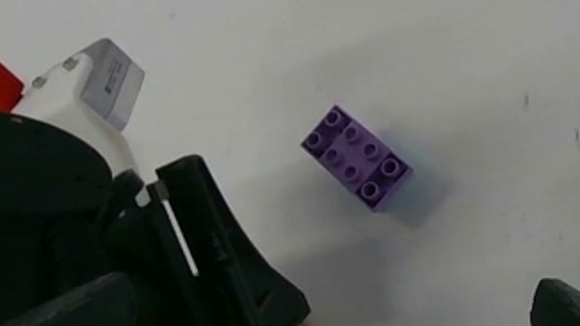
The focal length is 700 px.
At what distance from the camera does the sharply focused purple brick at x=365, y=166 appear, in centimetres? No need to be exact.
38 cm

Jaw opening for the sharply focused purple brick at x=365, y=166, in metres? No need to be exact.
0.03 m

